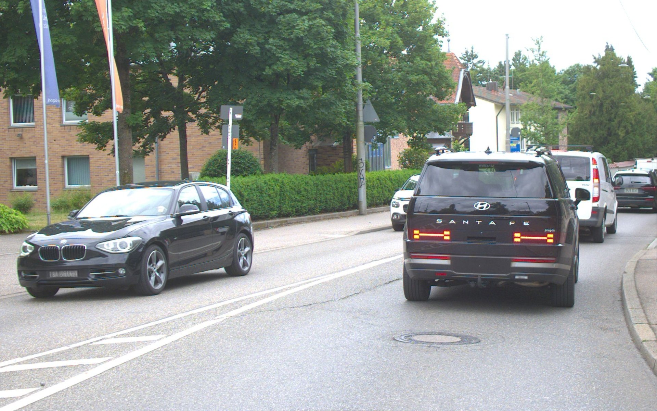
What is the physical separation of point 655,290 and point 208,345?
6352 mm

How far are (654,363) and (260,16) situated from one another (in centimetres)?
2998

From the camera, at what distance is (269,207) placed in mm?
31805

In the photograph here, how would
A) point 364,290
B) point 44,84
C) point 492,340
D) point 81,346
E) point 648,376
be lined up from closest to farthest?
point 648,376 < point 81,346 < point 492,340 < point 364,290 < point 44,84

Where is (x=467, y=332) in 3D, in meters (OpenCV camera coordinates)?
(1.36, 1.25, 11.28)

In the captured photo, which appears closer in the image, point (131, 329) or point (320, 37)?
point (131, 329)

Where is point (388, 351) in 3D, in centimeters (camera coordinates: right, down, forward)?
(54, 129, 1010)

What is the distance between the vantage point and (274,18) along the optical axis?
3659 cm

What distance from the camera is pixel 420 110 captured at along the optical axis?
51.6m

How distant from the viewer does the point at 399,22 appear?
161ft

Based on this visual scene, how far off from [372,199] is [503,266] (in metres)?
27.1

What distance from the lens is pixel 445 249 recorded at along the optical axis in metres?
12.1

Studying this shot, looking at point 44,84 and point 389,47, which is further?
point 389,47

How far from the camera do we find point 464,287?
12.8 m

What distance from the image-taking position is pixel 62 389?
327 inches

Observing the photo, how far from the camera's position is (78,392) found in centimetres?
813

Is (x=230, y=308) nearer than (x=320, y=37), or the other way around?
(x=230, y=308)

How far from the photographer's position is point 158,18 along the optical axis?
32.1 m

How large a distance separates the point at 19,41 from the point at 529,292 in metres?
24.8

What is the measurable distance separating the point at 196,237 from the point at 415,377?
6.85 meters

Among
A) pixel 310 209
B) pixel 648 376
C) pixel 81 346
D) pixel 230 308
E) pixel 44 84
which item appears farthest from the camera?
pixel 310 209

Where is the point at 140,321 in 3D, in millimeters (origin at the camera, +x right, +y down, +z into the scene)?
(-1879, 1205, 11829)

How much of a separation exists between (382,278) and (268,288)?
201 cm
